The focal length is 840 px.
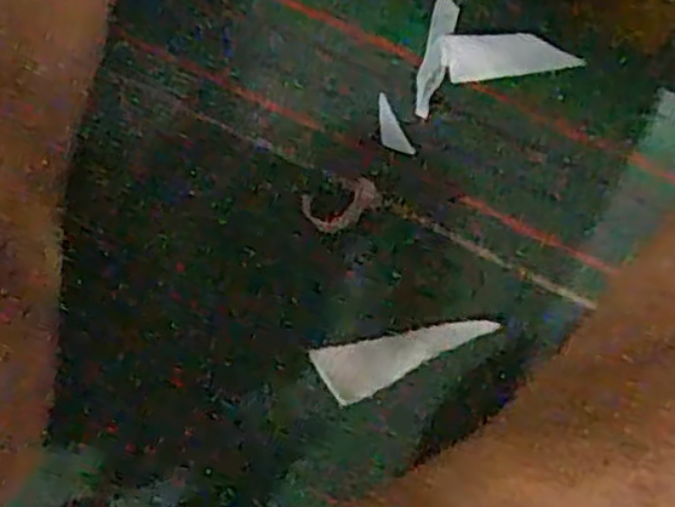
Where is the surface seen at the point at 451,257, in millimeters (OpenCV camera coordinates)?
(42, 2, 310)

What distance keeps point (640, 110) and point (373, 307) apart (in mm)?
134

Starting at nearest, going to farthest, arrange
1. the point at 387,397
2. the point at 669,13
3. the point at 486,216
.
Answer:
the point at 387,397, the point at 486,216, the point at 669,13

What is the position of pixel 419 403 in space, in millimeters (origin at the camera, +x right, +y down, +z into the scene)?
(28, 51, 286)

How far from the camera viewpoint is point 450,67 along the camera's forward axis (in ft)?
1.096

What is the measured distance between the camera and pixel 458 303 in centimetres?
30.3

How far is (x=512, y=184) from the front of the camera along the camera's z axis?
0.324 m

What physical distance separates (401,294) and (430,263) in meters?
0.016

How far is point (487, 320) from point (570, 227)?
50mm

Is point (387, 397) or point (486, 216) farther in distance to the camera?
point (486, 216)

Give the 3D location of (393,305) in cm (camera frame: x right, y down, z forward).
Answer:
(2.0, 1.9, 30.2)

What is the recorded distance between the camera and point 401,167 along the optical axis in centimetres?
32.0

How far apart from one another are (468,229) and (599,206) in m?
0.050

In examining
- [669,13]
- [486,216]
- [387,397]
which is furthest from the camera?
[669,13]

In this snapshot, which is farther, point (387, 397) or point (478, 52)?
point (478, 52)

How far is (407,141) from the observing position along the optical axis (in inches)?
12.78

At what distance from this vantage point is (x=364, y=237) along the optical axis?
30.9cm

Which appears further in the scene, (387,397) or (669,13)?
(669,13)

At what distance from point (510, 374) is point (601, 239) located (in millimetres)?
63

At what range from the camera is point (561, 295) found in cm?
30.1

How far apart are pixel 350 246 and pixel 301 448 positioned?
0.248 feet

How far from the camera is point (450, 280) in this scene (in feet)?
1.006

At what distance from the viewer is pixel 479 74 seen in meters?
0.334
